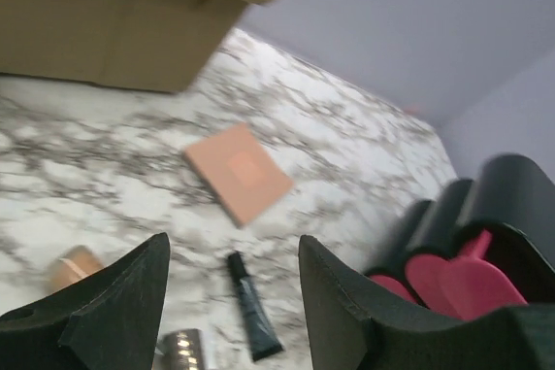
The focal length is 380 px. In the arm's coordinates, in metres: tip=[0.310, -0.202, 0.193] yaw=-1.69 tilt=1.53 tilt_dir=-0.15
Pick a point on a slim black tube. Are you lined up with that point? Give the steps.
Slim black tube: pixel (265, 344)
Going straight down, the gripper lands at: (102, 349)
Gap right in the picture ~ 0.132 m
Gap up in the picture ~ 0.020 m
Picture right, in the arm's axes = (cos(yaw), sin(yaw)) = (cos(-1.69), sin(-1.69)) = (-0.119, -0.993)
Picture up, in the arm's axes = (-sin(yaw), cos(yaw)) = (0.993, -0.119)
Move = gap right * picture right + gap up * picture up = 0.132 * (-0.119, -0.993) + 0.020 * (0.993, -0.119) = (0.004, -0.133) m
Goal = tip + move = (0.310, -0.202) + (0.004, -0.133) = (0.314, -0.335) m
Distance to move = sqrt(0.004**2 + (-0.133)**2) = 0.133 m
Lined up (within 0.02 m)? 0.133 >= 0.02, so no
